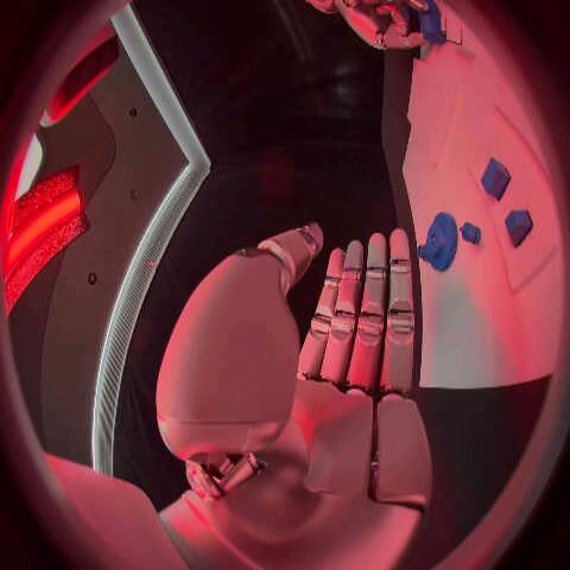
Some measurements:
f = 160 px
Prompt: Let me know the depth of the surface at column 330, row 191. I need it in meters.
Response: about 0.839 m

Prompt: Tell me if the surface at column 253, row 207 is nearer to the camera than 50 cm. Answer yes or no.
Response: no

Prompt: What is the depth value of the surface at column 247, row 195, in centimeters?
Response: about 105.8 cm

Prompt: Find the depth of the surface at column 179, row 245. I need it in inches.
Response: about 46.8 in

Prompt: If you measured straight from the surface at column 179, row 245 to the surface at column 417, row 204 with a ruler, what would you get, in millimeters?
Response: about 1524 mm

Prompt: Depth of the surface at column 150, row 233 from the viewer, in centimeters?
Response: about 113.1 cm

